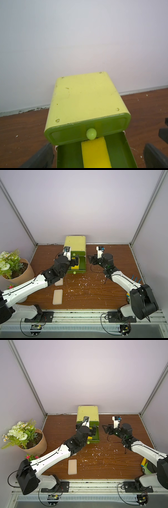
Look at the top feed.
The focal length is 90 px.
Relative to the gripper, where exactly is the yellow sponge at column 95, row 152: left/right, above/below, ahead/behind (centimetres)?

Head 0.6 centimeters left, 16.5 centimeters down and 9.2 centimeters forward.

